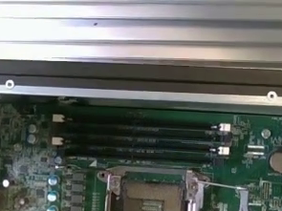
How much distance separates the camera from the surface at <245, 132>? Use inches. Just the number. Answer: 14
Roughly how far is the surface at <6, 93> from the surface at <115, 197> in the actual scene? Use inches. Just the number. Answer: 7
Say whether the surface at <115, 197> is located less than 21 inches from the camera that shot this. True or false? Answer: True
